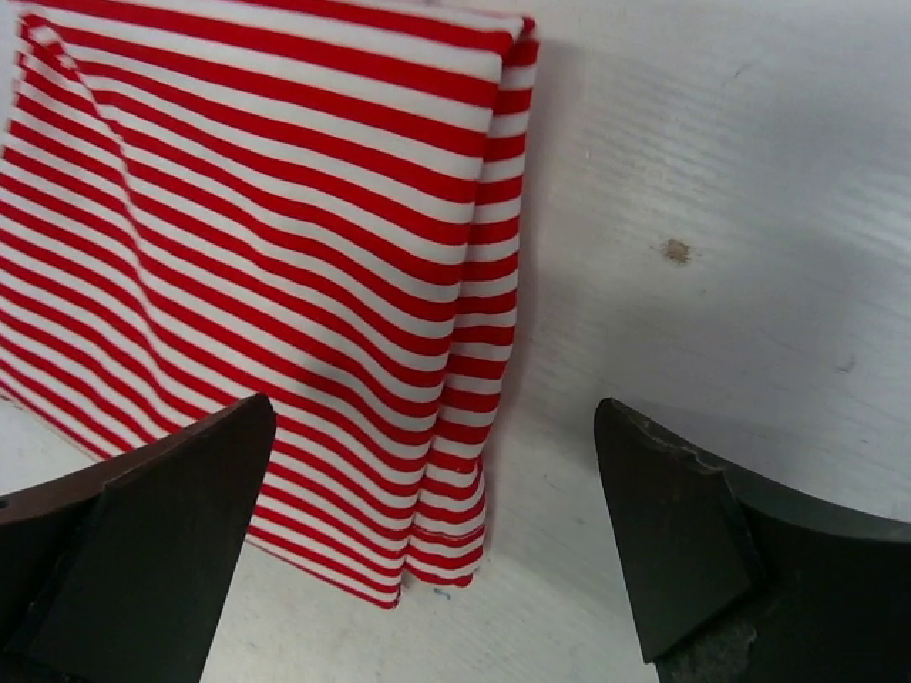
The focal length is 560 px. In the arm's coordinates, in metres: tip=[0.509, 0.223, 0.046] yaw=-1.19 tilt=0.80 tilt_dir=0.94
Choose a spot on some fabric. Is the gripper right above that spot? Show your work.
Fabric: at (261, 195)
Going straight down, the gripper lands at: (432, 411)
Error right in the picture ≈ -0.052 m
Error up in the picture ≈ 0.056 m
Picture right, in the arm's axes = (cos(yaw), sin(yaw)) = (cos(-1.19), sin(-1.19)) = (0.372, -0.928)
Picture up, in the arm's axes = (-sin(yaw), cos(yaw)) = (0.928, 0.372)
Move = error right × picture right + error up × picture up = -0.052 × (0.372, -0.928) + 0.056 × (0.928, 0.372) = (0.033, 0.069) m
Target = tip + move = (0.509, 0.223) + (0.033, 0.069) = (0.542, 0.292) m
Distance to move = √(0.033² + 0.069²) = 0.076 m
Lined up (within 0.02 m)? 0.076 ≥ 0.02, so no
